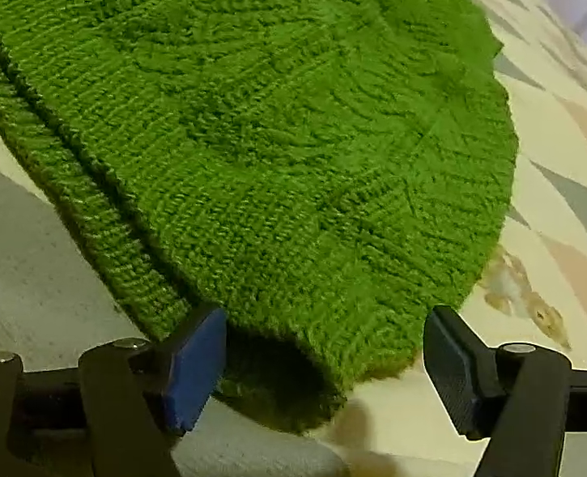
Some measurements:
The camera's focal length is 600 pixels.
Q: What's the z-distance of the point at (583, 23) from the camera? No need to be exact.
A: Maybe 1.74 m.
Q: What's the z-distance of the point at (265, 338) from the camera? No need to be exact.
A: Maybe 0.14 m.
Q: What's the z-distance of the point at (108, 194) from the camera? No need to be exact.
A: Maybe 0.15 m.
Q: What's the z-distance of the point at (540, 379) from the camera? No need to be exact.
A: Maybe 0.09 m.
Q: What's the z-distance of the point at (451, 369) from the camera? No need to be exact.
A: Maybe 0.11 m.
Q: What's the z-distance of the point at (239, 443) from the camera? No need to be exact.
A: Maybe 0.14 m.
